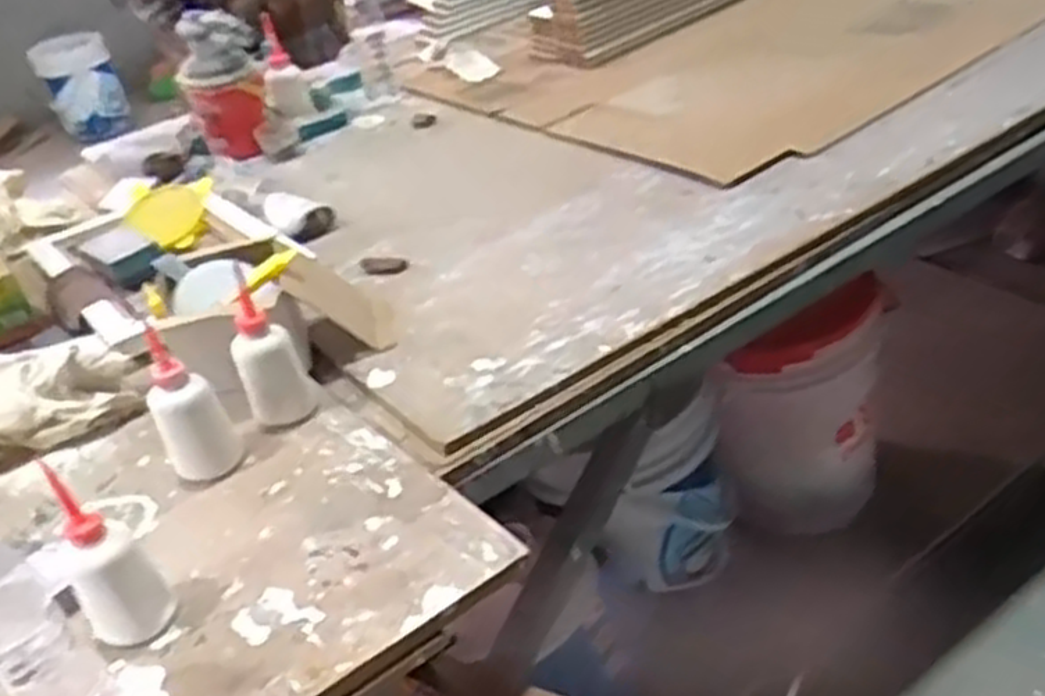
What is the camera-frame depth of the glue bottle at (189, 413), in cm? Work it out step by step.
Edges: (147, 324), (223, 477)
Actual size across the line of sight: about 16.0 cm
Size in pixels = sqrt((223 - 147)^2 + (477 - 324)^2) = 171 px
Focal length: about 1000 px
Depth = focal length * actual size / size in pixels = 1000 * 16.0 / 171 = 93.6 cm
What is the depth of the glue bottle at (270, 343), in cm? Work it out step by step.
Edges: (238, 275), (309, 417)
Actual size across the line of sight: about 15.8 cm
Size in pixels = sqrt((309 - 238)^2 + (417 - 275)^2) = 159 px
Depth = focal length * actual size / size in pixels = 1000 * 15.8 / 159 = 99.4 cm
